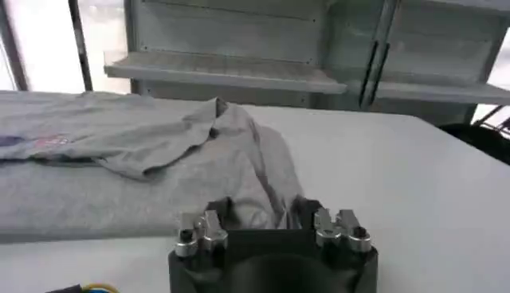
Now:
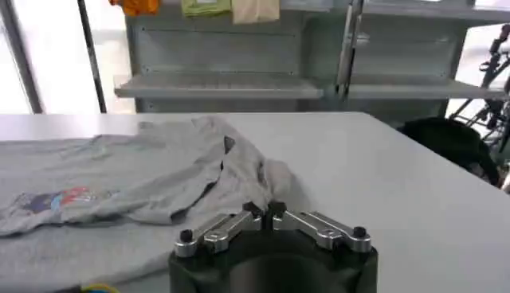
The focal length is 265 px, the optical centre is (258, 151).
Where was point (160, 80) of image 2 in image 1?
[159, 61]
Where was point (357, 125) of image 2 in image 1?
[413, 136]
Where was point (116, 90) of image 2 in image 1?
[107, 68]
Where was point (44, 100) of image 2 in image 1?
[29, 76]
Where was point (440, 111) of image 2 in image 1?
[466, 116]
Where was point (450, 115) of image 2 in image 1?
[476, 122]
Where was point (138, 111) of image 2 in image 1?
[133, 92]
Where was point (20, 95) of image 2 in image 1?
[2, 66]
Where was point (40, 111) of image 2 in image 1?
[25, 87]
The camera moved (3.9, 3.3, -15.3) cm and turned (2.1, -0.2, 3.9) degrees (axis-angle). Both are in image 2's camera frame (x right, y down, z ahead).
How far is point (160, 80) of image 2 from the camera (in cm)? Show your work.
Match in image 1: (159, 61)
Lens distortion: small
Corrected for the turn = (159, 61) rotated by (-2.1, 0.2, -3.9) degrees = (156, 79)
Shift in x = 156 - 160 = -4 px, too small to triangulate
Depth by eye ≈ 123.0 cm
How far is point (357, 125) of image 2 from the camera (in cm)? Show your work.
Match in image 1: (413, 136)
Lens distortion: small
Corrected for the turn = (413, 136) rotated by (-2.1, 0.2, -3.9) degrees = (413, 135)
Shift in x = 413 - 357 = 56 px
Pixels from centre = 413 - 258 = 155 px
Depth = (focal length × move right - pixels from centre × move ahead) / shift = (265 × 3.9 - 155 × (-15.3)) / 56 = (1033.5 - (-2371.5)) / 56 = 3405 / 56 = 60.8 cm
